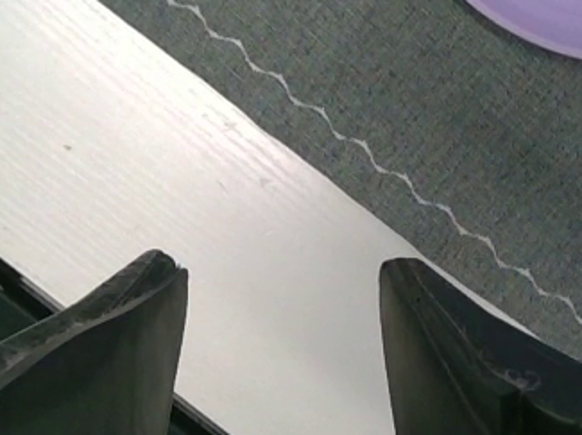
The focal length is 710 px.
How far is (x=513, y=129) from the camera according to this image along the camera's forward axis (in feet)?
0.940

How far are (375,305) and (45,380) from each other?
9.92 inches

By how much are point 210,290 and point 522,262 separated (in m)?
0.141

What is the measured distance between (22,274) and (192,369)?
0.314ft

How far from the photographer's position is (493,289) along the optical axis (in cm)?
30.8

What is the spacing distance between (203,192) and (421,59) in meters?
0.112

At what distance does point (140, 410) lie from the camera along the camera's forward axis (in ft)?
0.364

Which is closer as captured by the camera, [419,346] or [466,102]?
[419,346]

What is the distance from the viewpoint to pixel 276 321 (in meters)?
0.332

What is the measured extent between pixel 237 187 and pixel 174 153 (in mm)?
32

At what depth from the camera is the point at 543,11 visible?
257 millimetres

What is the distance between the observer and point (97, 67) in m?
0.305

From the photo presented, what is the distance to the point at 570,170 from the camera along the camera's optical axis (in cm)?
28.8

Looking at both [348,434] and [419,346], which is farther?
[348,434]

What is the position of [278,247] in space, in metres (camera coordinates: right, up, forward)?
(-0.006, -0.013, 0.320)

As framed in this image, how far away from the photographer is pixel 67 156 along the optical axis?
12.66 inches

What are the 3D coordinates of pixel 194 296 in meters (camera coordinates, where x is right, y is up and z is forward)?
(-0.046, -0.037, 0.335)

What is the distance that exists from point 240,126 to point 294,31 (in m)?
0.047

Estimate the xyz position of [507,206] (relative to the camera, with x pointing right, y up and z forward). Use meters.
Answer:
(0.092, 0.005, 0.298)

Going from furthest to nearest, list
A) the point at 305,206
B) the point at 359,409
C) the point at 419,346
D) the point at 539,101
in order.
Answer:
the point at 359,409 > the point at 305,206 > the point at 539,101 > the point at 419,346

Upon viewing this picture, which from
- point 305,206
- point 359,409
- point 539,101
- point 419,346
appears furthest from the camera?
point 359,409

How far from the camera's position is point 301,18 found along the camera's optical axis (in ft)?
0.932

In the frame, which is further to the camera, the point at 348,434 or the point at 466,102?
the point at 348,434
